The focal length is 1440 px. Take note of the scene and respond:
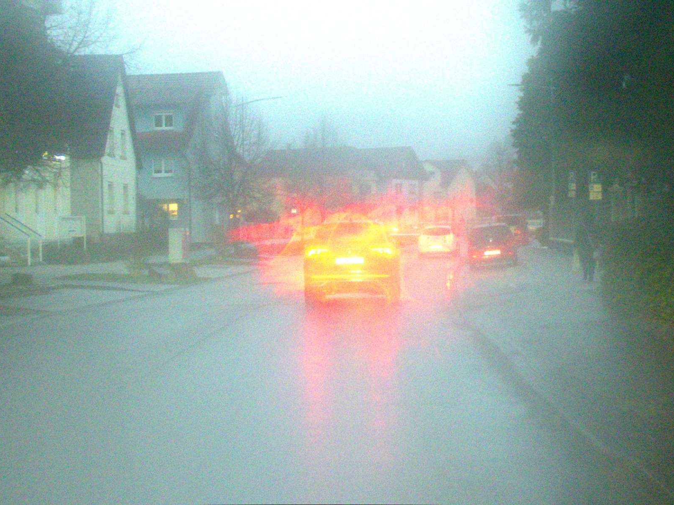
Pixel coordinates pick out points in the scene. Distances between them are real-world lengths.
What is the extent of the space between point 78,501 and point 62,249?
49.3 m

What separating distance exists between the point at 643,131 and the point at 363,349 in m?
9.84

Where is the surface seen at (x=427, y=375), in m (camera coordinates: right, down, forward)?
(0.94, 1.26, 14.97)

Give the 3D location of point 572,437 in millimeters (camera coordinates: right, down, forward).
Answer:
(1668, 1301, 10272)

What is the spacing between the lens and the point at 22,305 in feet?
90.6

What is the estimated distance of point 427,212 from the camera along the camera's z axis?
69572mm

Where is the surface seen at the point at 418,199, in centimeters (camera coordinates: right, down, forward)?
(396, -254, 6970)

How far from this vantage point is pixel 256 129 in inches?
2749

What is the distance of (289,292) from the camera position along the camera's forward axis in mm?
26519

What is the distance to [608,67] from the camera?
695 inches

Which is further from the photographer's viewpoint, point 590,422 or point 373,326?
point 373,326

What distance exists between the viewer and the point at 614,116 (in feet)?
60.5

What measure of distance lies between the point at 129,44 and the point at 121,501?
25796 mm

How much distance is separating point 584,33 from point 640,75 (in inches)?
64.7

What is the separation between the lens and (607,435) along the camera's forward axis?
10121 millimetres

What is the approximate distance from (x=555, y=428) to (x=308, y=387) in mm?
3115

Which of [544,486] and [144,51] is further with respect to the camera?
[144,51]

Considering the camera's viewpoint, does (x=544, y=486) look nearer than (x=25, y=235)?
Yes

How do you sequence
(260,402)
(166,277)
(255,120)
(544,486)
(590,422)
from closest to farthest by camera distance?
1. (544,486)
2. (590,422)
3. (260,402)
4. (166,277)
5. (255,120)

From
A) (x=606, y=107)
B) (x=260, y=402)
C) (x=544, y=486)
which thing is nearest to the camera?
(x=544, y=486)

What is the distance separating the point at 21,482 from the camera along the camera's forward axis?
8.28 metres

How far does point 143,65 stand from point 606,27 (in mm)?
17095

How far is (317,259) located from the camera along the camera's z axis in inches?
1047
